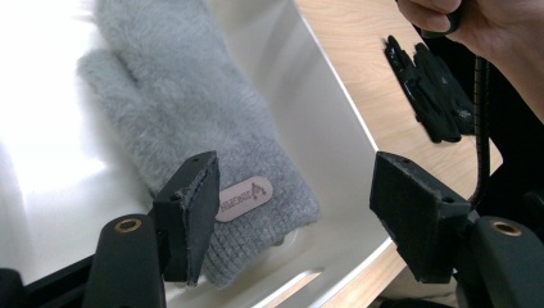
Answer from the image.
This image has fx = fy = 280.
> What is the direct line distance between the spot at pixel (280, 59) and the spot at pixel (281, 191), in centimeters?
12
> What is the direct line distance between the spot at pixel (243, 281) and the spot at pixel (308, 247), in centimeters?
6
> What is the direct line distance between the spot at pixel (408, 280) and the spot at pixel (157, 185), in centimeters?
38
> Estimate how far from the lens the spot at pixel (280, 59) is. I need it in centimeters.
23
